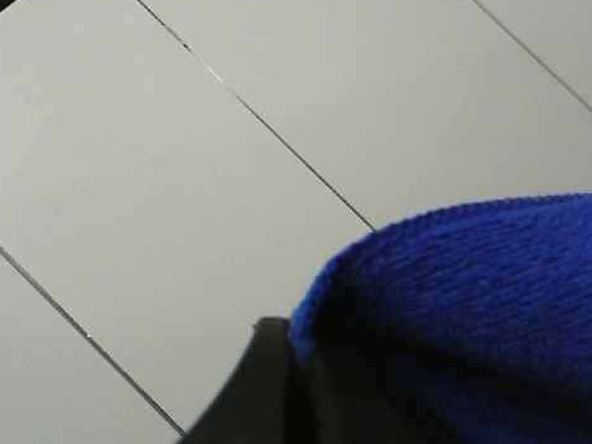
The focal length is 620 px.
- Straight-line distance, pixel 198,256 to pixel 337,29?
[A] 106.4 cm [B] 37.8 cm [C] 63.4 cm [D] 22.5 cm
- [B] 37.8 cm
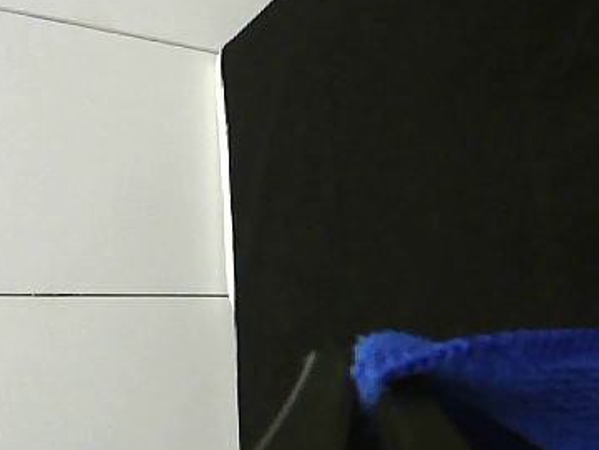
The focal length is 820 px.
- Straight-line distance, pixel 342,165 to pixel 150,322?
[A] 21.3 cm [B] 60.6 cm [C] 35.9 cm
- [C] 35.9 cm
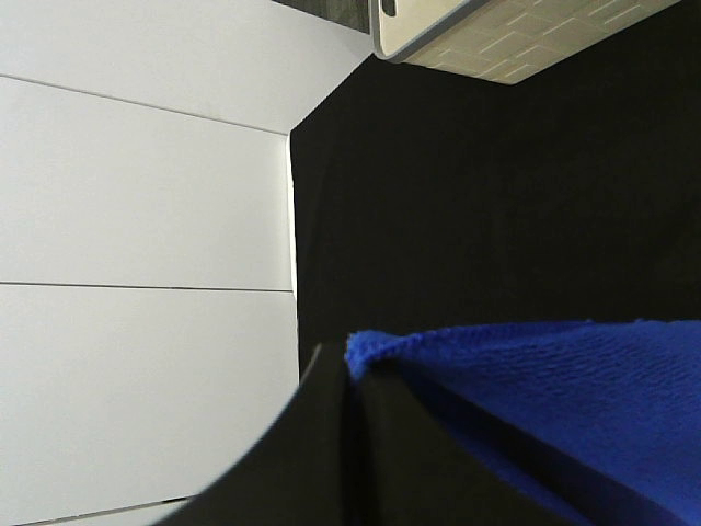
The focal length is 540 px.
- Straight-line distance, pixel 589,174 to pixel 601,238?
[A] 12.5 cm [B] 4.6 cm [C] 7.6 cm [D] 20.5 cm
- [C] 7.6 cm
